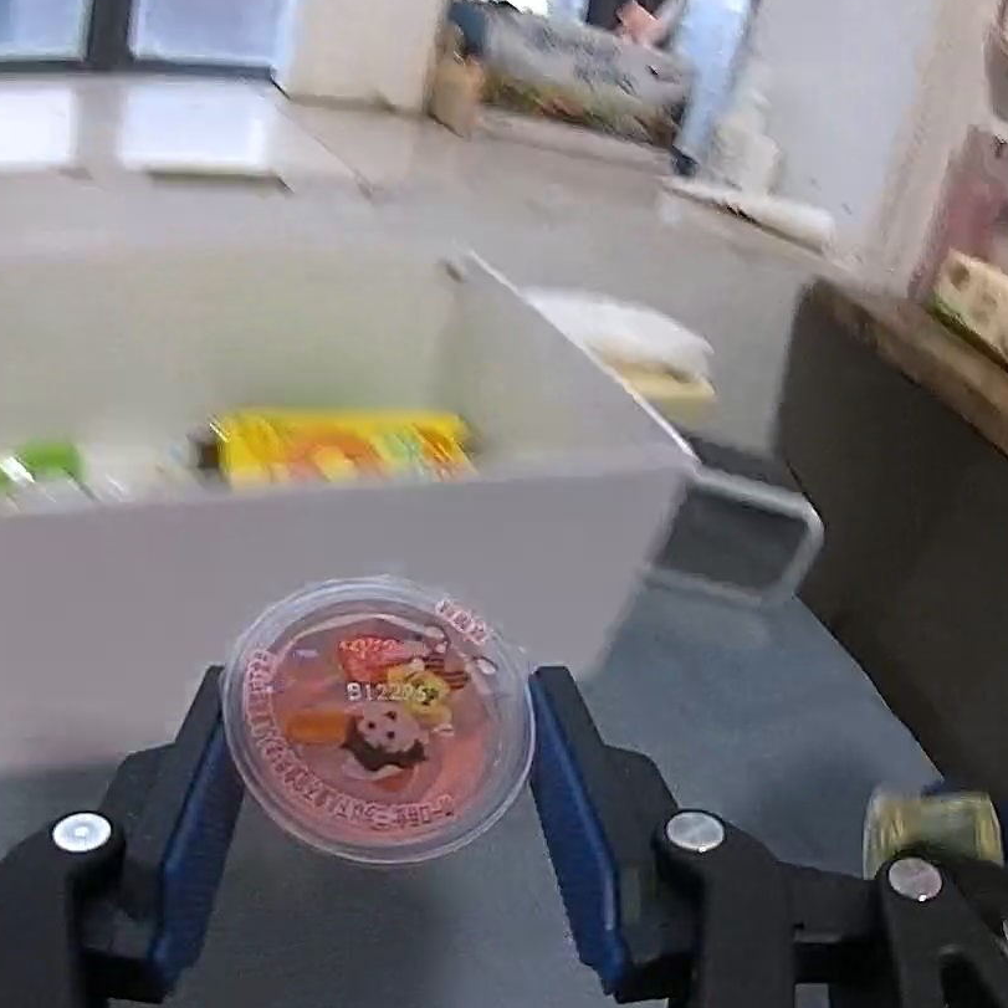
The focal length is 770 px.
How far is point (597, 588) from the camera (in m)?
0.280
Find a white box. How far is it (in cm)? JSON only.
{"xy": [47, 634], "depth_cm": 19.7}
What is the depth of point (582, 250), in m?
0.558
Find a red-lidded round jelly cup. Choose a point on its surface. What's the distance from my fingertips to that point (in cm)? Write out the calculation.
Where the fingertips would meet: at (388, 687), depth ≈ 13.1 cm
Red-lidded round jelly cup: at (379, 723), depth ≈ 11.0 cm
Forward = object depth - fingertip depth = 11.0 - 13.1 = -2.1 cm
Right of the fingertips ≈ -0.1 cm
Down from the fingertips ≈ 0.0 cm
Total distance = √(forward² + right² + down²) = √((-2.1)² + (-0.1)² + 0.0²) = 2.1 cm
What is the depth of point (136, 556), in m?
0.191
